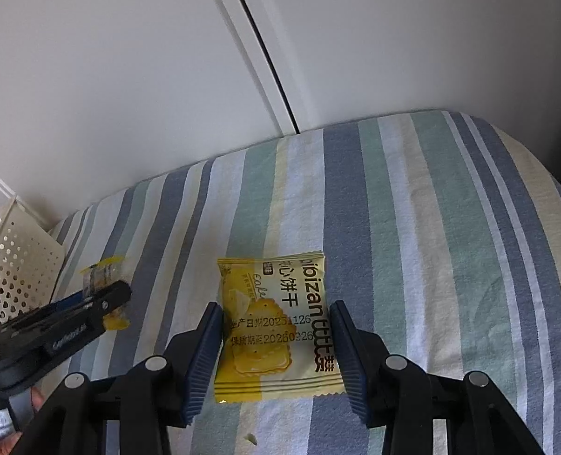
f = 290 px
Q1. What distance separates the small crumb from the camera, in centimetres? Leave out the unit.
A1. 12.6

